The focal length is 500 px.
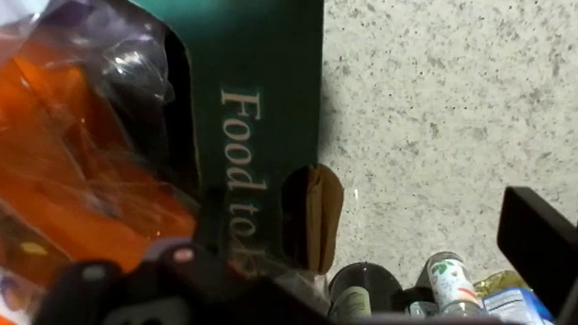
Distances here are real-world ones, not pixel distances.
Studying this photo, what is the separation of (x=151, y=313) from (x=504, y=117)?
500 millimetres

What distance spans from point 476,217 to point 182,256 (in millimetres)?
547

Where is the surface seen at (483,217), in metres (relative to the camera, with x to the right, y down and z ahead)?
(0.227, 0.063, 0.601)

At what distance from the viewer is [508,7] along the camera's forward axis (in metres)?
0.478

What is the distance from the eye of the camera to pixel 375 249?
24.22 inches

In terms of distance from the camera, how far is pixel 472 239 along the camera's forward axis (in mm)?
618

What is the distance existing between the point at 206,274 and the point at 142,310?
0.018 metres

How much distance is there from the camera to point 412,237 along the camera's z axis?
61.2cm

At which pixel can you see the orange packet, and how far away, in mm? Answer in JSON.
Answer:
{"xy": [53, 168], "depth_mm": 238}

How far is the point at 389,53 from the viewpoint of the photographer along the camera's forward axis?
501 millimetres

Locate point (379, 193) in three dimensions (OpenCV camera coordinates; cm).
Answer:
(10.3, 3.5, 57.9)

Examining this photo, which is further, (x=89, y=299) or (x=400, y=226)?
(x=400, y=226)

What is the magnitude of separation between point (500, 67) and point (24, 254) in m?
0.451

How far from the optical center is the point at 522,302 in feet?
1.961

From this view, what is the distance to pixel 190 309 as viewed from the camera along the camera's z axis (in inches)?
4.18

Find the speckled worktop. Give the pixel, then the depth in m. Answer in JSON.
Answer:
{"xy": [463, 72], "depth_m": 0.509}

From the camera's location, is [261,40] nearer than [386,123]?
Yes

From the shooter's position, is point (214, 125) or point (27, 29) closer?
point (27, 29)

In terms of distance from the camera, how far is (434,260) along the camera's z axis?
61.8 centimetres
